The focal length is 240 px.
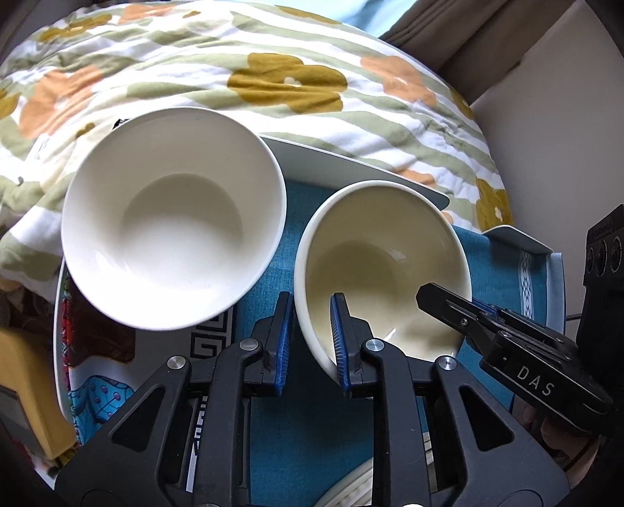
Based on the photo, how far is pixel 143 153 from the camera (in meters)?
0.101

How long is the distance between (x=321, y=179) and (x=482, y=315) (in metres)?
0.136

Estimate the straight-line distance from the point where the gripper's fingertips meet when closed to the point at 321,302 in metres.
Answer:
0.006

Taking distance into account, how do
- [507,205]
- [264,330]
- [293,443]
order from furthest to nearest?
[507,205] → [293,443] → [264,330]

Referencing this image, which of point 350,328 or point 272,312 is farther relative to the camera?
point 272,312

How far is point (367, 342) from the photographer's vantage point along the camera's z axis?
77 mm

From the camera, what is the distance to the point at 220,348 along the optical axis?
0.121 metres

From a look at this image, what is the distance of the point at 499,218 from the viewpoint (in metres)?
0.588

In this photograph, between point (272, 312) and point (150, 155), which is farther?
point (272, 312)

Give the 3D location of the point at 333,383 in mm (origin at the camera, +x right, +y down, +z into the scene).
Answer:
(13, 94, 136)

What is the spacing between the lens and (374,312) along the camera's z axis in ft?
0.494

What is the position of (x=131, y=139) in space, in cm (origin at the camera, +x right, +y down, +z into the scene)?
(-9.4, -5.2, 9.0)

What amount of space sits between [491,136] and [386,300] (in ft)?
3.837

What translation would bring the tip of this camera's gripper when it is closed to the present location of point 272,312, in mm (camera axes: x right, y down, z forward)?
(-24, 10, 8)

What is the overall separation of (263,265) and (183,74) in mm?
517

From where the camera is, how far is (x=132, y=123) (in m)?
0.085

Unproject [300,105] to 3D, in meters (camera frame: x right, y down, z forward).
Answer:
(-0.025, -0.272, 0.436)

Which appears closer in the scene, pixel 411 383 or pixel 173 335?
pixel 411 383

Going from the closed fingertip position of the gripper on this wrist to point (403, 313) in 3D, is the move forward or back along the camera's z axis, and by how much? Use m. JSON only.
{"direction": "forward", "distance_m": 0.020}

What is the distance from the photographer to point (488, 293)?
8.57 inches

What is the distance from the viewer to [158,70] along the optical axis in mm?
348

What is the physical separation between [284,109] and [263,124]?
7.1 cm

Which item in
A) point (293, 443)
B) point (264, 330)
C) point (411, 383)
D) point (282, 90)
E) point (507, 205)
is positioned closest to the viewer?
point (411, 383)

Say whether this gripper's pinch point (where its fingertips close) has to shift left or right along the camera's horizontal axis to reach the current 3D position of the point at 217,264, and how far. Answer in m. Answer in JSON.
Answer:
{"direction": "left", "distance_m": 0.054}

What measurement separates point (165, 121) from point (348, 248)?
0.422 feet

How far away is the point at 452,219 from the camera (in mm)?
519

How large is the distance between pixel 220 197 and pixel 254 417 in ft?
0.446
